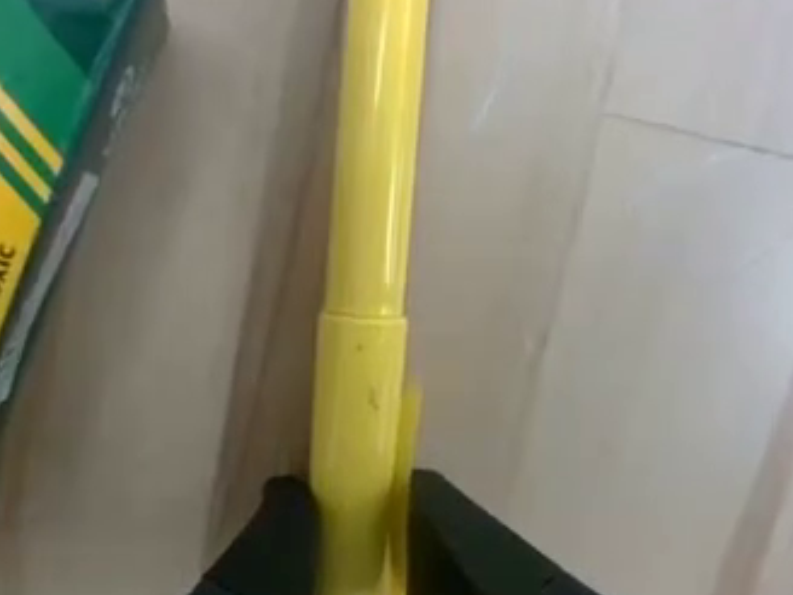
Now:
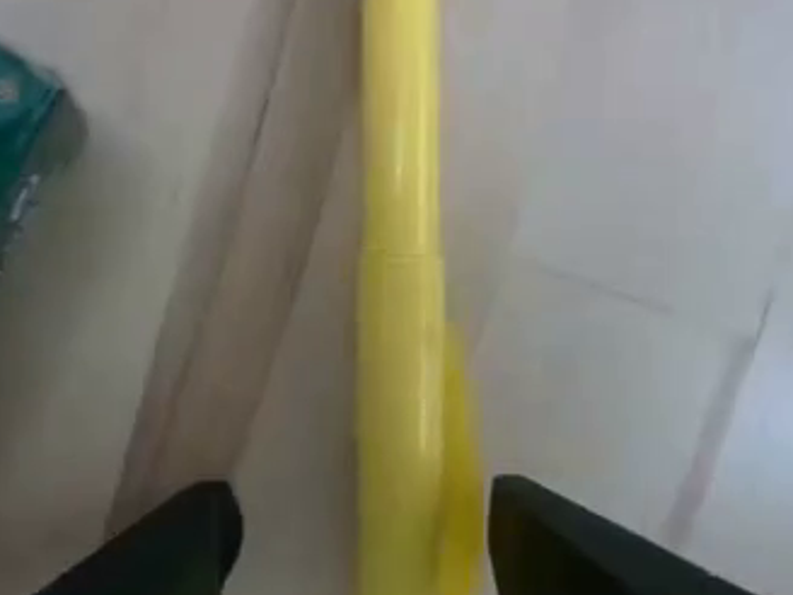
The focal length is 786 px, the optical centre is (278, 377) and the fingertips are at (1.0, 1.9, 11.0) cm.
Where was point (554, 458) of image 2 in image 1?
[649, 358]
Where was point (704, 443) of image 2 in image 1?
out of view
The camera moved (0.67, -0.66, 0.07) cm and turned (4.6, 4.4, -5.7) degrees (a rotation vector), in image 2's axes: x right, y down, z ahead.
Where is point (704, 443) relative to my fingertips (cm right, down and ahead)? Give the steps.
Match in image 1: out of view, so can't triangulate
Depth by eye ≈ 12.6 cm
Right of the camera = (x − centre x) × depth / focal length = (704 − 278) × 12.6 / 786 = 6.8 cm
Down from the camera = (y − centre y) × depth / focal length = (443 − 377) × 12.6 / 786 = 1.1 cm
From the fingertips = (right, down, depth) − fingertips = (6.8, 1.1, 12.6) − (1.0, 1.9, 11.0) = (5.8, -0.8, 1.6) cm
Would the fingertips close on that exact spot? no
